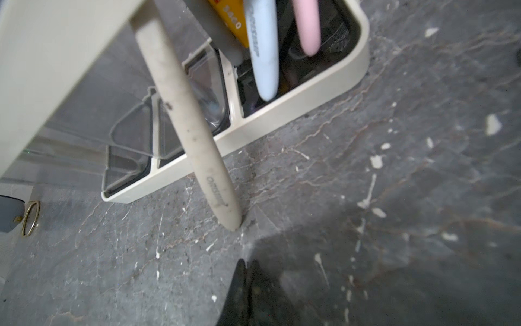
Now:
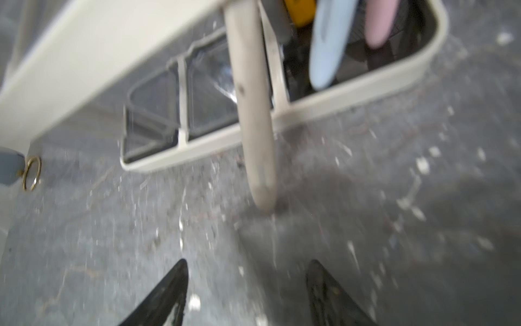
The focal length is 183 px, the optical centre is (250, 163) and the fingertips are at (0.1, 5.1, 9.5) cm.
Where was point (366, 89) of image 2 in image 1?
[311, 94]
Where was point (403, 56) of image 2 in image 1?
[338, 59]
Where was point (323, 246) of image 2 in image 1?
[291, 260]
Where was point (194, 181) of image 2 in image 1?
[169, 206]
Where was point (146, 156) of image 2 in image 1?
[123, 187]
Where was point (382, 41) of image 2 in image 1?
[314, 49]
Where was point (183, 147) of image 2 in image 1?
[154, 173]
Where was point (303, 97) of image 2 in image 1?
[255, 110]
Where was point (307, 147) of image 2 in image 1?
[269, 159]
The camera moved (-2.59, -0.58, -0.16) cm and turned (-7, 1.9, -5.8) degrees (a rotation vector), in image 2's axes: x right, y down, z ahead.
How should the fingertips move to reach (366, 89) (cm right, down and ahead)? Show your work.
Match in image 1: (311, 94)
Lens distortion: small
Corrected for the turn = (311, 94) rotated by (7, -1.9, 5.8) degrees = (315, 75)
Disparity in x = 315 - 366 = -51 px
Pixels from centre = 315 - 250 = 65 px
Depth = (focal length * move right - pixels from centre * move ahead) / disparity = (183 * (-2.59) - 65 * (-0.16)) / (-51) = (-473.97 - (-10.4)) / (-51) = -463.57 / (-51) = 9.1 cm
Right of the camera ≈ 5.8 cm
Down from the camera ≈ -3.4 cm
From the fingertips = (right, down, depth) - fingertips = (5.8, -3.4, 9.1) - (0.1, 5.1, 9.5) = (5.7, -8.5, -0.4) cm
Between the fingers? no
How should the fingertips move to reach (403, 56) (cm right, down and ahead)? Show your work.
Match in image 1: (338, 59)
Lens distortion: small
Corrected for the turn = (338, 59) rotated by (7, -1.9, 5.8) degrees = (349, 39)
Disparity in x = 349 - 403 = -54 px
Pixels from centre = 349 - 250 = 99 px
Depth = (focal length * move right - pixels from centre * move ahead) / disparity = (183 * (-2.59) - 99 * (-0.16)) / (-54) = (-473.97 - (-15.84)) / (-54) = -458.13 / (-54) = 8.5 cm
Right of the camera ≈ 7.1 cm
Down from the camera ≈ -4.6 cm
From the fingertips = (right, down, depth) - fingertips = (7.1, -4.6, 8.5) - (0.1, 5.1, 9.5) = (7.0, -9.7, -1.0) cm
Between the fingers? no
